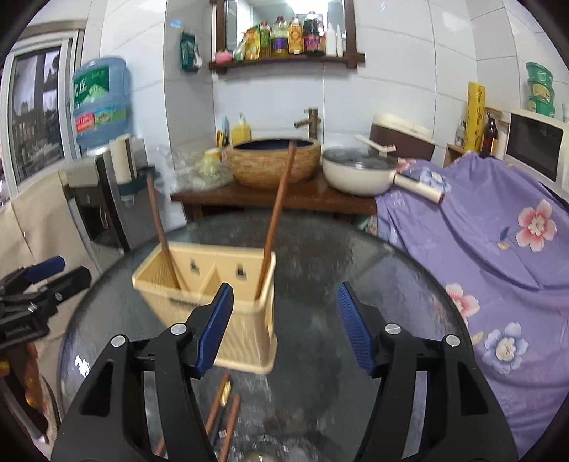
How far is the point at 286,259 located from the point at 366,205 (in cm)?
37.8

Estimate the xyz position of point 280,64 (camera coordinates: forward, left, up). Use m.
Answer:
(0.861, 0.020, 0.814)

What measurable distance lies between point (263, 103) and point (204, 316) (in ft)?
3.709

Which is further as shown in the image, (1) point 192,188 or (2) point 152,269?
(1) point 192,188

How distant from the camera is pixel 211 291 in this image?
0.764 ft

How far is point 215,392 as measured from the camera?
21.8cm

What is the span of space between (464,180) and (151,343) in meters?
1.010

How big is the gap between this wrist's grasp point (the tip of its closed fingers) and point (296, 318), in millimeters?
227

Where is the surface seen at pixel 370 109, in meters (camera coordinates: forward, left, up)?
(0.903, -0.422, 0.587)

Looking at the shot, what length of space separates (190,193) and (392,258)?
2.457 ft

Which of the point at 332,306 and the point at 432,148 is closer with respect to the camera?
the point at 332,306

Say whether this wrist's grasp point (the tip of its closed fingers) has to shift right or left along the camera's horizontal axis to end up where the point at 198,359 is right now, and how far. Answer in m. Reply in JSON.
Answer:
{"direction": "left", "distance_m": 0.031}

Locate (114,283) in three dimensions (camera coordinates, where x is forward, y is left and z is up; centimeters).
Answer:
(37.8, 38.8, -12.4)

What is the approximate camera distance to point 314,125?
92.7cm

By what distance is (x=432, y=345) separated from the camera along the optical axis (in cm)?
6.4

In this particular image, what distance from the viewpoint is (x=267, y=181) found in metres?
0.760

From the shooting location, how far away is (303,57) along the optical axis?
75.1 cm

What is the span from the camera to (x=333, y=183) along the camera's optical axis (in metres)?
0.739

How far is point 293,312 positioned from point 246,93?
1.069m

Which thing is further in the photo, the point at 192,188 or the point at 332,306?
the point at 192,188

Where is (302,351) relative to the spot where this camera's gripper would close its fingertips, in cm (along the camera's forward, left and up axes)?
(14.8, -2.6, -13.7)

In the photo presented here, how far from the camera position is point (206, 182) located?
83.5 cm

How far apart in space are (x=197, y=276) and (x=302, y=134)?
0.977 meters

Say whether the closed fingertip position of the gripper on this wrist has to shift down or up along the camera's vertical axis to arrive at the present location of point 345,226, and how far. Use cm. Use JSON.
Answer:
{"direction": "up", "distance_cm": 4.3}

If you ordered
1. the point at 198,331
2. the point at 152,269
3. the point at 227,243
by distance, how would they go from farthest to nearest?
the point at 227,243, the point at 152,269, the point at 198,331

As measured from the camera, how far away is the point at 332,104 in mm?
928

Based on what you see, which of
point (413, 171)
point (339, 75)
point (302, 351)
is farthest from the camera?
point (339, 75)
